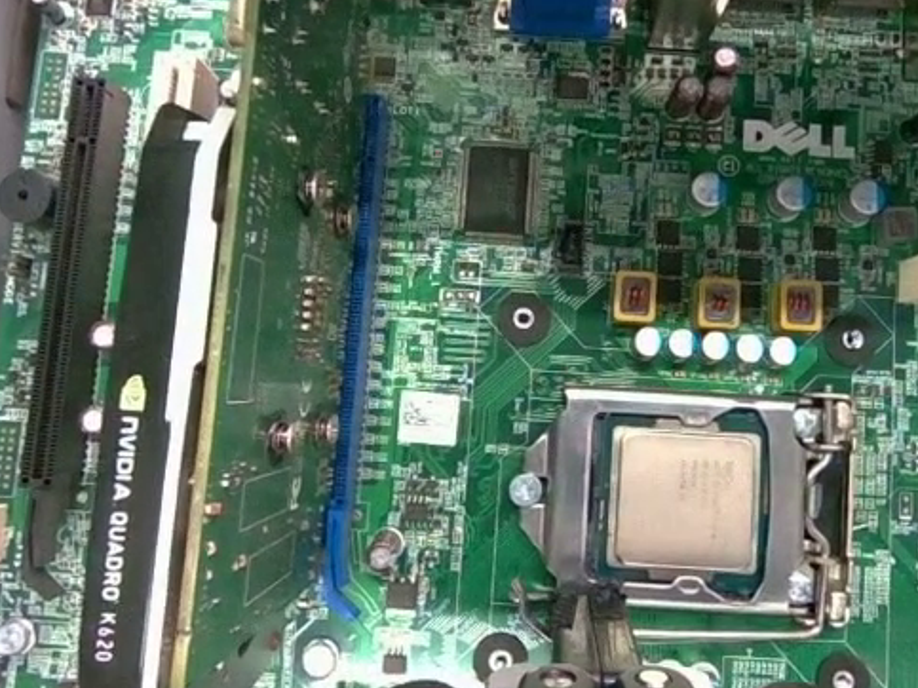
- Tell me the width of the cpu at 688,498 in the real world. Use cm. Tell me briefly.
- About 3.2 cm.
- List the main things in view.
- Motherboard, processor, graphics card, expansion slots, capacitors, gripper tip
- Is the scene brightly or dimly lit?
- Brightly lit
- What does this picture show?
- It shows the inside of a computer from above, with a green circuit board, a processor held in a metal frame, and a card plugged in on the left.
